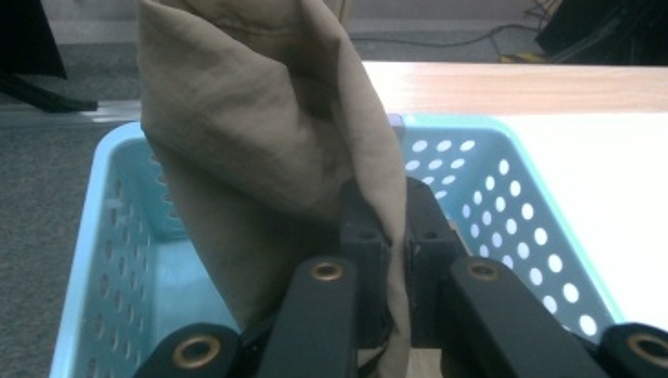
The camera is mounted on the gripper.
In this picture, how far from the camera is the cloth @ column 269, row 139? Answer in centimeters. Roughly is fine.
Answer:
10 cm
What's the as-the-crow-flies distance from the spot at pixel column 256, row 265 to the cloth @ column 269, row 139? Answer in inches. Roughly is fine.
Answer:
2 in
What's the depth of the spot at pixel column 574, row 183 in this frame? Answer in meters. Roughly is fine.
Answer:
0.33 m
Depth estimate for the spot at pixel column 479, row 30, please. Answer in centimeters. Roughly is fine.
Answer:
174 cm
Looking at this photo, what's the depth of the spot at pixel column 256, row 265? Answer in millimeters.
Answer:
135 mm
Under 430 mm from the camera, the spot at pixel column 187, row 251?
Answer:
yes
